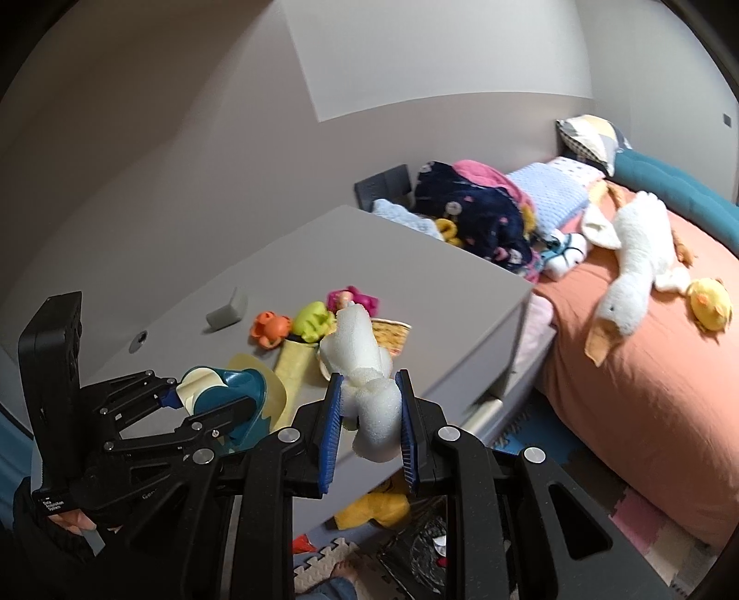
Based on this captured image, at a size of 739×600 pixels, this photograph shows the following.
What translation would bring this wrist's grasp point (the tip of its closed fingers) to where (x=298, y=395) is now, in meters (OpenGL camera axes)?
(-0.081, -0.060, -0.173)

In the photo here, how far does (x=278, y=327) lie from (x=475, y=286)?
0.869 ft

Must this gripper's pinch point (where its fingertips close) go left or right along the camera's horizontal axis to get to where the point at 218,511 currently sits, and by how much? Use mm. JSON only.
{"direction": "left", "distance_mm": 41}

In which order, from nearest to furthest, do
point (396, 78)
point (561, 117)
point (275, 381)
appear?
point (275, 381) → point (396, 78) → point (561, 117)

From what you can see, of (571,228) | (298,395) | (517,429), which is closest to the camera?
(298,395)

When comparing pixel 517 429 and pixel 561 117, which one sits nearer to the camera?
pixel 517 429

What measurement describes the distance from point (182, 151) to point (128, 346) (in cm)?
43.7

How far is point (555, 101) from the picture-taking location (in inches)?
39.14

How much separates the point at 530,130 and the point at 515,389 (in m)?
1.162

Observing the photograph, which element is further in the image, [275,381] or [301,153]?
[301,153]

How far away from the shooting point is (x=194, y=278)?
1.750ft

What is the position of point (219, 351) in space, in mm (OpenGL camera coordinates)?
(-229, -62, -387)

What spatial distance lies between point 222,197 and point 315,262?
0.250m

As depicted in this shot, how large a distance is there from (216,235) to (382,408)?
0.573 m

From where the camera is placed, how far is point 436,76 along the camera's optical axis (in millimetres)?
606

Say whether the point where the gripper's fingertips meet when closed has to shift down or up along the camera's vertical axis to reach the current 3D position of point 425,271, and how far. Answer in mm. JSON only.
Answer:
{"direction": "up", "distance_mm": 94}

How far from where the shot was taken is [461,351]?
29.7 cm

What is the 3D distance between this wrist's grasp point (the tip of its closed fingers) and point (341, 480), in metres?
0.207

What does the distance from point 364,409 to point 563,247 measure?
0.840 metres

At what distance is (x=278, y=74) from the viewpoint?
1.345 feet

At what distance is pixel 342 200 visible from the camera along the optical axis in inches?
26.07

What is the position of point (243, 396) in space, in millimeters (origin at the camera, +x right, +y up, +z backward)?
(-84, -58, -171)

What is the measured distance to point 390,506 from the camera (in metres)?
0.726

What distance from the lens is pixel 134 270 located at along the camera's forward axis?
0.435 m

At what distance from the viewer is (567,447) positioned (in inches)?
28.82

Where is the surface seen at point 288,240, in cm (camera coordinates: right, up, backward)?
(-17.6, 15.3, -59.1)

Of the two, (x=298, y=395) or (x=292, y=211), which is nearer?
(x=298, y=395)
